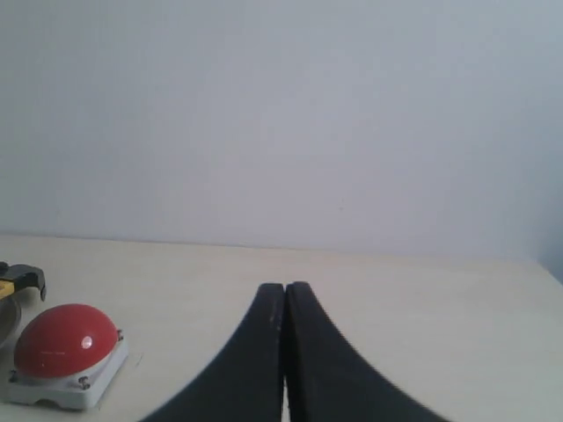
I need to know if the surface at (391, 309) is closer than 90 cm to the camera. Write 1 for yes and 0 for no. 1
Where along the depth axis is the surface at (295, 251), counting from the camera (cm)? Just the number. 72.1
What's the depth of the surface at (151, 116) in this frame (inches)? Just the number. 25.6
